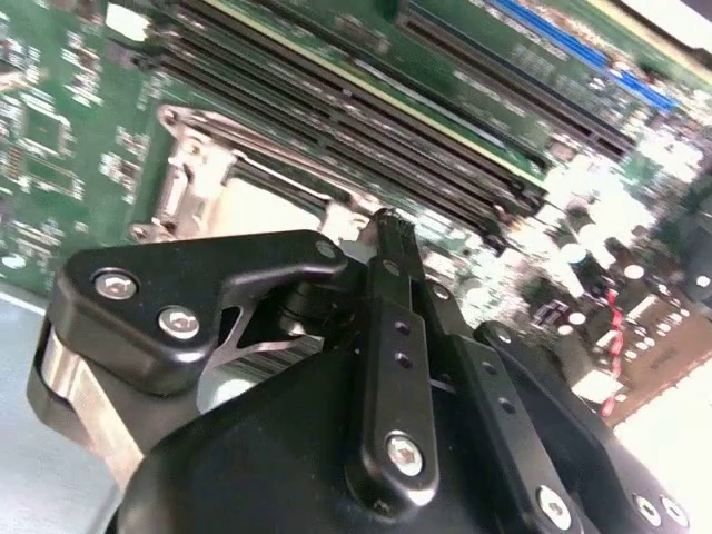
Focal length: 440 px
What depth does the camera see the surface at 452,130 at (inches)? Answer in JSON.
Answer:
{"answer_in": 5.9}
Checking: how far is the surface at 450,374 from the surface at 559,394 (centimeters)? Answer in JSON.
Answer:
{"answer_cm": 2.9}
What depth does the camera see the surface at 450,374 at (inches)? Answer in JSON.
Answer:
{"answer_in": 3.8}
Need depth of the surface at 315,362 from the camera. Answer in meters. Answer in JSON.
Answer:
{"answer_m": 0.085}
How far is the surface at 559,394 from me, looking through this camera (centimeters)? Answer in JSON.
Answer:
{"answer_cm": 10.4}
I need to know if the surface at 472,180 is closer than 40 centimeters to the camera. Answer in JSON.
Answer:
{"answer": true}
